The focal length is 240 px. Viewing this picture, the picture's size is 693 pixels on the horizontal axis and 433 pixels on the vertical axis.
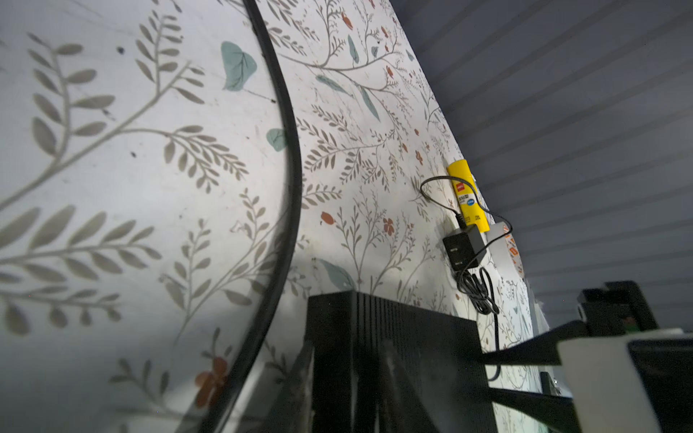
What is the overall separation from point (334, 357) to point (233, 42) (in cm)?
15.0

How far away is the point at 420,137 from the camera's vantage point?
1.006 feet

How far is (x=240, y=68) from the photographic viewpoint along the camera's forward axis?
126 mm

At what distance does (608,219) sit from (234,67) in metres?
0.621

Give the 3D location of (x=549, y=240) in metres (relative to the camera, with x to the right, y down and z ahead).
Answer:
(0.418, 0.047, 0.500)

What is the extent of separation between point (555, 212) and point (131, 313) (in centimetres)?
61.6

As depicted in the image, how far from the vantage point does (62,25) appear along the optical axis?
0.078 meters

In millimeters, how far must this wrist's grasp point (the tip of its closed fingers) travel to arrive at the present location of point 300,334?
23

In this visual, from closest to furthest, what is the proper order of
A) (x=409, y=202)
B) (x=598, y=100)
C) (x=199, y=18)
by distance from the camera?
(x=199, y=18) < (x=409, y=202) < (x=598, y=100)

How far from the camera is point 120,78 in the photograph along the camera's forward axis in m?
0.085

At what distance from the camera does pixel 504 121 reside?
1.438ft

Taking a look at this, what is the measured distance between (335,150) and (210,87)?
0.079m

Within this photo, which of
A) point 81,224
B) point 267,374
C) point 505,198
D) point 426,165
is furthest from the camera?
point 505,198

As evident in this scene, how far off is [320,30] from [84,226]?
20.5 centimetres

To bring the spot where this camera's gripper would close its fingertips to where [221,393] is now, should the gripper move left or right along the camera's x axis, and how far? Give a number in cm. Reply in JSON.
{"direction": "left", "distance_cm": 4.0}

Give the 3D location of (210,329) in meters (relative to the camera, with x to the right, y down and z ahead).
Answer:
(-0.046, 0.036, 0.083)

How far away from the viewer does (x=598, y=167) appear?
41.0 cm

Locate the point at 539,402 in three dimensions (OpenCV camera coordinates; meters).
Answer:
(0.117, 0.106, 0.147)

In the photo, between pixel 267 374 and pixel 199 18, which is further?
pixel 199 18

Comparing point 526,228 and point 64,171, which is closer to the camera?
point 64,171

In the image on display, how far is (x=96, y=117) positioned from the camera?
7.7 centimetres

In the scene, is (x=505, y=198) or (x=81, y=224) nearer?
(x=81, y=224)

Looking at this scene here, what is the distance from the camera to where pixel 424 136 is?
32.0 cm

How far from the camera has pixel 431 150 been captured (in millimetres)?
324

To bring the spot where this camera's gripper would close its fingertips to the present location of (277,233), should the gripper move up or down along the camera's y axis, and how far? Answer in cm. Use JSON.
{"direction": "up", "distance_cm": 4.4}

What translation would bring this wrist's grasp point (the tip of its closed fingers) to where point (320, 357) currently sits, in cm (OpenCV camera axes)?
(-0.9, 0.0, 0.0)
